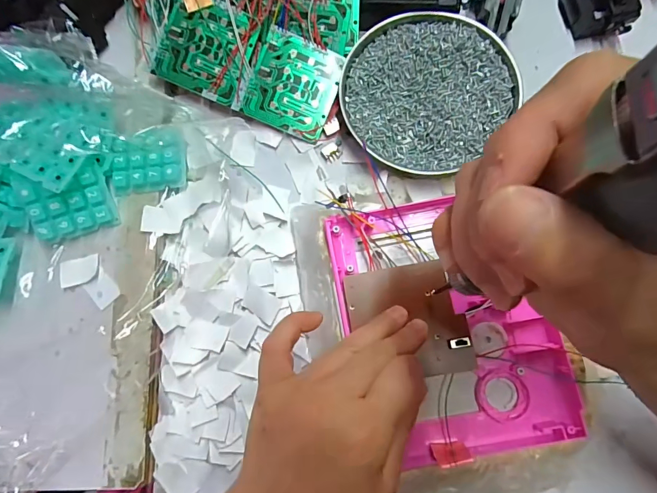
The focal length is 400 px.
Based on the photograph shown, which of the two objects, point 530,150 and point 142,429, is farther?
point 142,429

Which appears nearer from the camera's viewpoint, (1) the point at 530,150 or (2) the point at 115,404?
(1) the point at 530,150

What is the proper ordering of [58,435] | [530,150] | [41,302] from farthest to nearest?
[41,302] → [58,435] → [530,150]

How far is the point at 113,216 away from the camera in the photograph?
0.306m

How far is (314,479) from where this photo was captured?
0.595 ft

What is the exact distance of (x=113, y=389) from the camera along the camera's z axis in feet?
0.932

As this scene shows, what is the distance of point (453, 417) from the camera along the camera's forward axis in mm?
259

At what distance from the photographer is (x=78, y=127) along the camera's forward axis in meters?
0.297

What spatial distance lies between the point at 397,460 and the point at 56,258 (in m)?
0.285

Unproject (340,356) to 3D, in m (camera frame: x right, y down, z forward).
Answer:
(0.007, 0.061, 0.220)

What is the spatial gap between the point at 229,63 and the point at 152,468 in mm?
310

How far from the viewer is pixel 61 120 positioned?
294 mm

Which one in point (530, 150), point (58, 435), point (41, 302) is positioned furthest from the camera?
point (41, 302)

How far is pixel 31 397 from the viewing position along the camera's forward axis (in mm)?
286

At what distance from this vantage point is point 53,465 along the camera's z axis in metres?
0.262

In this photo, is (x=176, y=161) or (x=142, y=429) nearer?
(x=142, y=429)

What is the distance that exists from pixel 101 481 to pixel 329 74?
1.115 ft

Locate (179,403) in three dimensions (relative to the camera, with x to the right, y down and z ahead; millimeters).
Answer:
(-108, 114, 288)

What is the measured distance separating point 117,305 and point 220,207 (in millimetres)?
105

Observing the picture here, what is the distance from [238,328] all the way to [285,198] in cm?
10.7

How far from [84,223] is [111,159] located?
0.053 meters

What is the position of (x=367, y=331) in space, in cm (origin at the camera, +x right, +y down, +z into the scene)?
(2.4, 5.2, 24.2)

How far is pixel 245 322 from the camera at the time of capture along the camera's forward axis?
296mm
